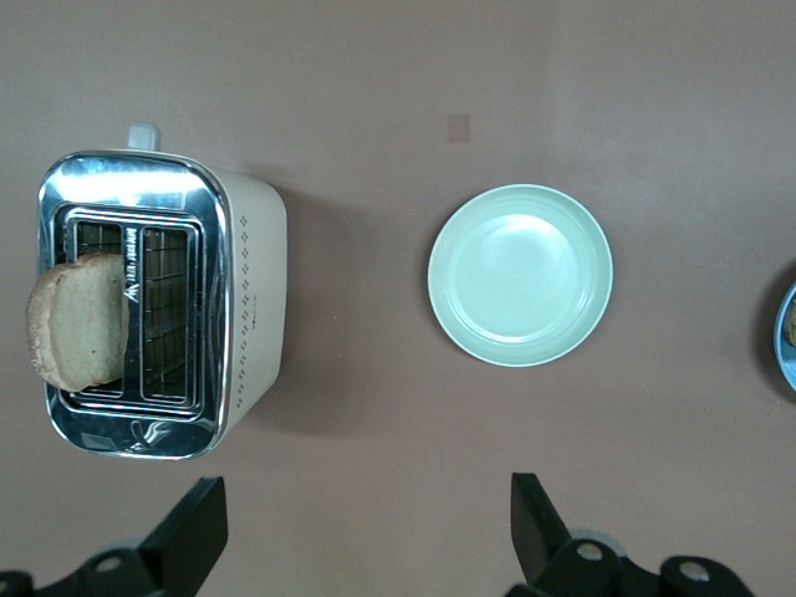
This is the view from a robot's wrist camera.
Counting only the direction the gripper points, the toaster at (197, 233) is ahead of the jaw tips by twenty-one centimetres.
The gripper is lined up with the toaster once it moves fifteen centimetres left and ten centimetres up.
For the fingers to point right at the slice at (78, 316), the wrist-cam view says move up.
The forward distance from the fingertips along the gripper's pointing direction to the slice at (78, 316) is twenty centimetres.
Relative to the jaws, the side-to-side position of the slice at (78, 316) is twenty-three centimetres left.
